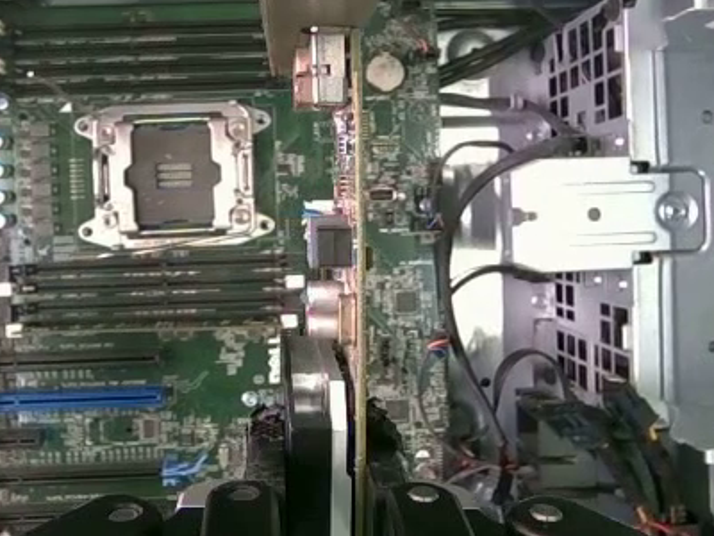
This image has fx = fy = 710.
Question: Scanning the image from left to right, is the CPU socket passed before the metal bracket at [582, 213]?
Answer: yes

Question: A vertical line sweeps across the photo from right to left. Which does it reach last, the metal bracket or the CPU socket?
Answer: the CPU socket

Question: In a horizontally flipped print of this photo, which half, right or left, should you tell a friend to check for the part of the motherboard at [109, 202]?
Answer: right

